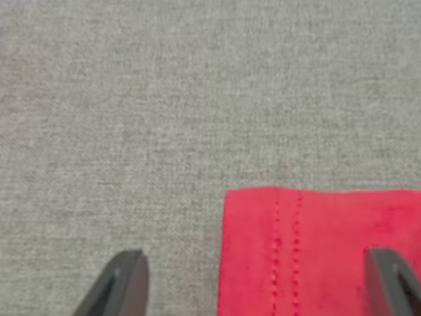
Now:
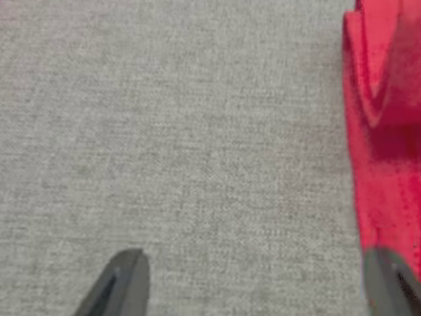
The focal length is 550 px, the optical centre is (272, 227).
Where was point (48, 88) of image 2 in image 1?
out of view
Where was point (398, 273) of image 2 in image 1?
on the gripper
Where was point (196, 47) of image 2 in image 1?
out of view
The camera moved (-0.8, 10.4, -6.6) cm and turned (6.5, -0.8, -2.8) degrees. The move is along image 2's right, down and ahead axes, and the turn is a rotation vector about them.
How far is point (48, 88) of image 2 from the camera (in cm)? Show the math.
Same point in image 1: out of view, so can't triangulate
Estimated depth ≈ 16.5 cm
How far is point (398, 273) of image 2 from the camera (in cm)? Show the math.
Same point in image 1: it moves with the camera, so can't triangulate
Estimated depth ≈ 9.5 cm
